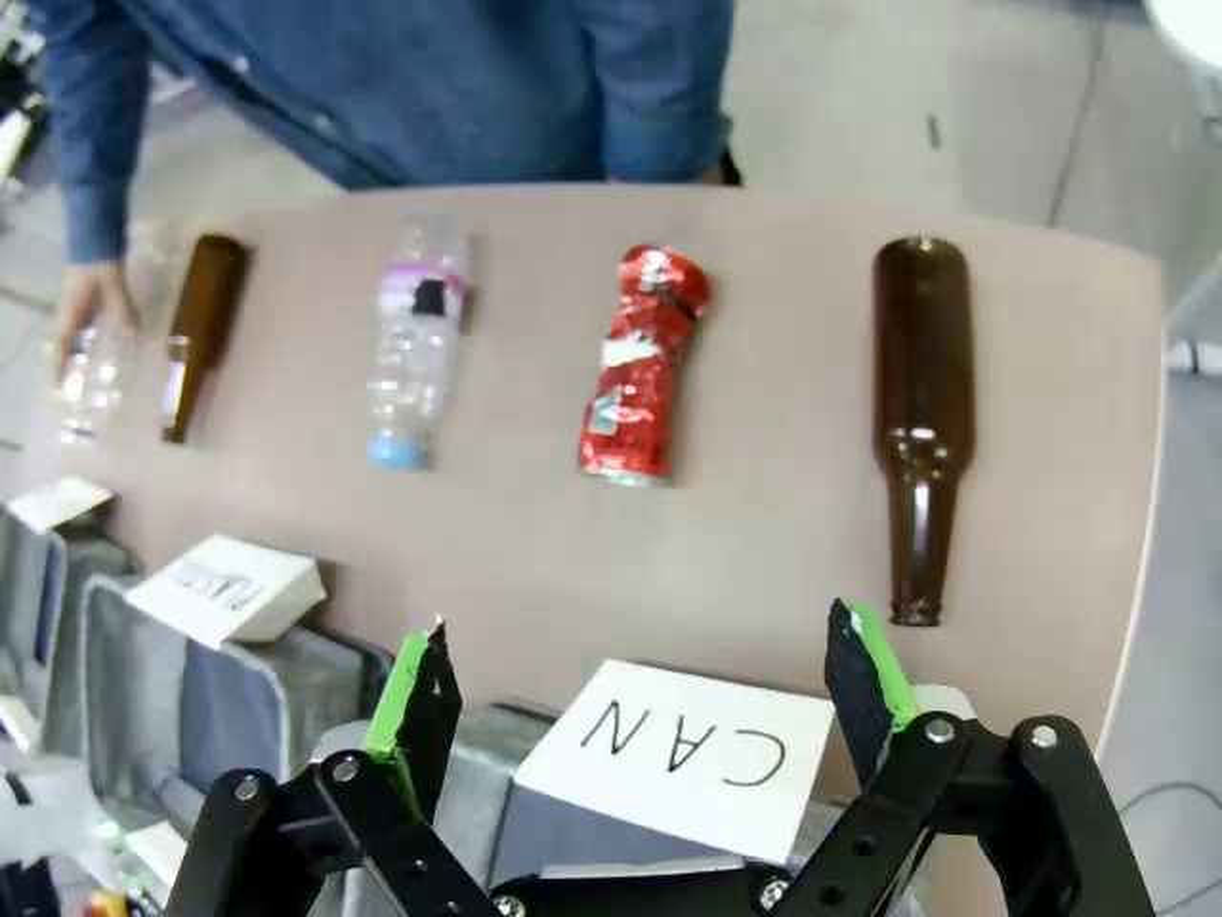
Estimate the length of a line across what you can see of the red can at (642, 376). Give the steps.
Actual size ≈ 13.2 cm
Opposite edges: (618, 483), (671, 250)
Apparent size = √((671 − 618)² + (483 − 250)²) = 239 px
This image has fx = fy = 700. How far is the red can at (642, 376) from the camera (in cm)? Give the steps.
Depth = focal length × actual size / apparent size = 700 × 13.2 / 239 = 38.7 cm
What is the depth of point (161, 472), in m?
0.58
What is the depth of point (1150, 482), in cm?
30.3
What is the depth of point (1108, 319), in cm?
32.3
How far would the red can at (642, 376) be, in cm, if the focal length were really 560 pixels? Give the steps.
Depth = focal length × actual size / apparent size = 560 × 13.2 / 239 = 30.9 cm
